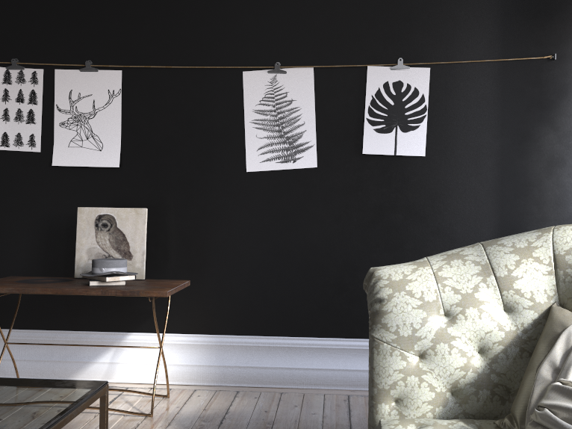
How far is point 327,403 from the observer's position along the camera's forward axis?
13.0ft

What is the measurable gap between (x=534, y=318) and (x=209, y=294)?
2453mm

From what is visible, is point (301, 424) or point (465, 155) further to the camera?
point (465, 155)

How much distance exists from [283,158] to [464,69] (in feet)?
4.26

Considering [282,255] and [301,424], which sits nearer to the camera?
[301,424]

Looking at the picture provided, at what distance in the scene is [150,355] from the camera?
14.4 ft

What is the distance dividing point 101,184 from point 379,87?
1.94m

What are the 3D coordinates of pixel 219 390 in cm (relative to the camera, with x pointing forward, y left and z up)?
(424, 43, -112)

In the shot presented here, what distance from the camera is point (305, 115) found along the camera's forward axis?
4317 mm

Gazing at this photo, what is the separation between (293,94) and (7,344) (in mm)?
2326

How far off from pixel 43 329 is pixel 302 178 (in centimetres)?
201

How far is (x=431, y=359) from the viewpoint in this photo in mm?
2404

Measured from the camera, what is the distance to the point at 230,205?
14.3 ft

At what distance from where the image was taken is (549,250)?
2417 mm

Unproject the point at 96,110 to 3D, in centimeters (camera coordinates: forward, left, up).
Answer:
(442, 126, 69)

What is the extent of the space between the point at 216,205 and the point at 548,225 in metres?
2.14

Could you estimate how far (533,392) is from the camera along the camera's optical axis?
2.07m

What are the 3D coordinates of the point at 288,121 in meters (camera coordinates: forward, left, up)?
(4.32, -0.02, 0.61)

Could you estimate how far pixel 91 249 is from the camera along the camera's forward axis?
4.12m

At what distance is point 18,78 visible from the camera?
4.45m

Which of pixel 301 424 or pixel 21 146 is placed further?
pixel 21 146
